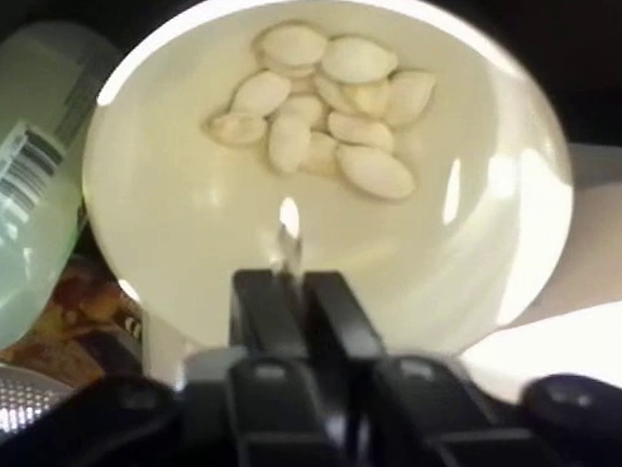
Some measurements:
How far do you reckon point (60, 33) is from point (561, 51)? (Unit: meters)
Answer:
0.143
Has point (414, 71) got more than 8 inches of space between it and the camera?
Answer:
Yes.
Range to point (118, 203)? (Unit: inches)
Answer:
9.1
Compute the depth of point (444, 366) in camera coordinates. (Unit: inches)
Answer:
5.4
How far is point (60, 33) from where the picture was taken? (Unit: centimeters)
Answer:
27.1
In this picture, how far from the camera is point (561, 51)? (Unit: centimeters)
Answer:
27.6
